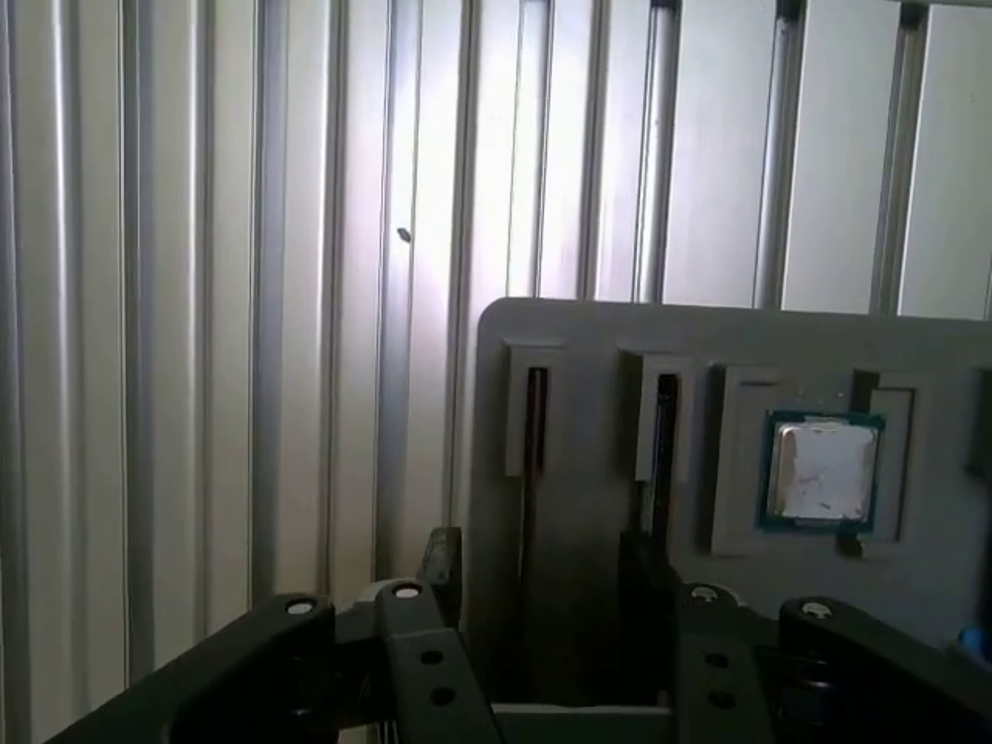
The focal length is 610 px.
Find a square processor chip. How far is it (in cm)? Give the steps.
Location: (822, 456)
Endpoints: (816, 528), (826, 414)
Span in pixels = √((826 - 816)² + (528 - 414)²) = 114 px
True span ≈ 3.5 cm
Depth = focal length · true span / span in pixels = 610 · 3.5 / 114 = 18.7 cm
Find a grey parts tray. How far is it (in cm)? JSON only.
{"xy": [566, 427], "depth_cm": 18.8}
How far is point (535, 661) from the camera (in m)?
0.195
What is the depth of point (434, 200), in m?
0.190
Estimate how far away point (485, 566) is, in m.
0.193
